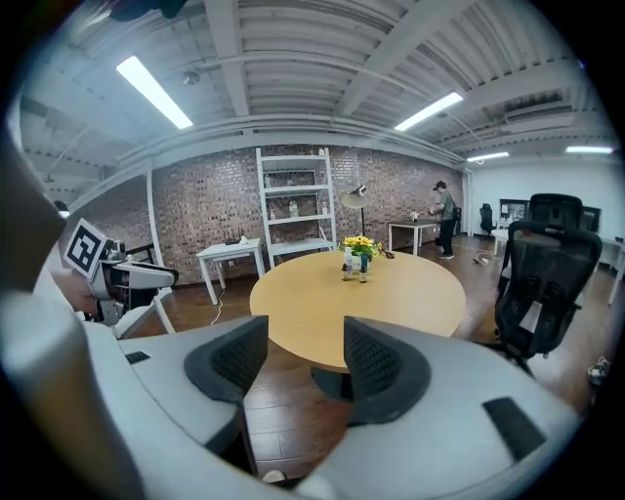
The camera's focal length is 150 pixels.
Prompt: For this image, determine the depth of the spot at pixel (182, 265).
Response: Close to 2.29 meters.

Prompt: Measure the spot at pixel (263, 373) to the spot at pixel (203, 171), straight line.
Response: Close to 3.01 meters.

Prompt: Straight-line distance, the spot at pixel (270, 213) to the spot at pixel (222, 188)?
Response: That's roughly 0.96 meters.

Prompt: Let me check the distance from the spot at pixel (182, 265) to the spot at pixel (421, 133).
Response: It comes to 6.03 meters.

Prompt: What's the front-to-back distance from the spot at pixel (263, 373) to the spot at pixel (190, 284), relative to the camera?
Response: Estimated 1.50 meters.

